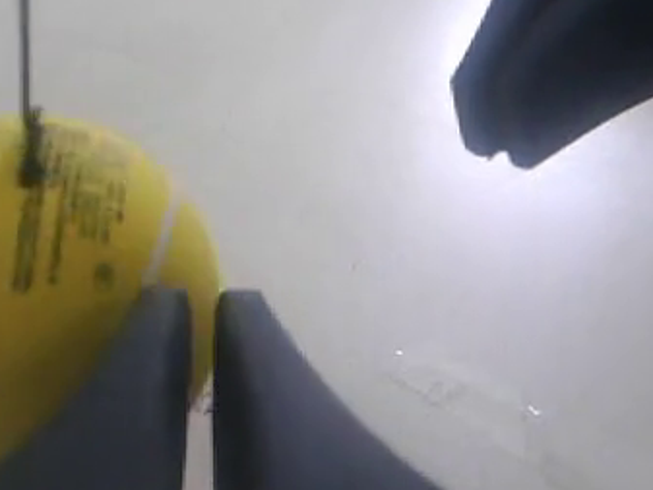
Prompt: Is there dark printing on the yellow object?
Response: Yes, there is.

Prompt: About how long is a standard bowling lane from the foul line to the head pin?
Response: About 18 metres (60 feet).

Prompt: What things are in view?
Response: A yellow ball-like object with dark print, dark gripper fingers, another dark object at top right, and a pale surface.

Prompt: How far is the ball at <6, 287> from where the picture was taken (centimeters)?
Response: Roughly 12.1 centimetres

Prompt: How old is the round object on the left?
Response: I can't tell its age from the photo.

